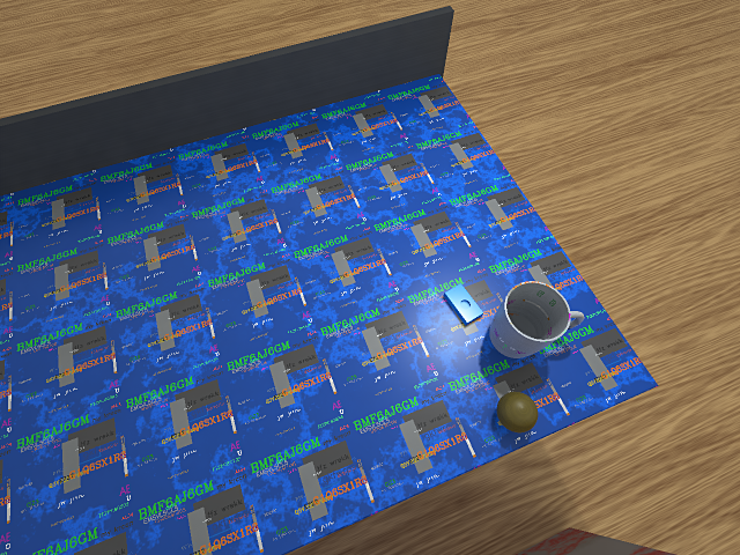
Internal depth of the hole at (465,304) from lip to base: 0.6 centimeters
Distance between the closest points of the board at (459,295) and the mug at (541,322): 1.7 centimeters
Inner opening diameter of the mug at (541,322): 8.6 centimeters
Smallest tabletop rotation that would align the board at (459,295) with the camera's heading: 30°
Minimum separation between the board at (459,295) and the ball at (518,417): 12.4 centimeters
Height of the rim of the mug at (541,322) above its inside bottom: 10.7 centimeters
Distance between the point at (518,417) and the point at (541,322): 16.5 centimeters
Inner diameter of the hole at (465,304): 1.7 centimeters
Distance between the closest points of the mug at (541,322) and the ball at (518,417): 5.6 centimeters
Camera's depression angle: 64°
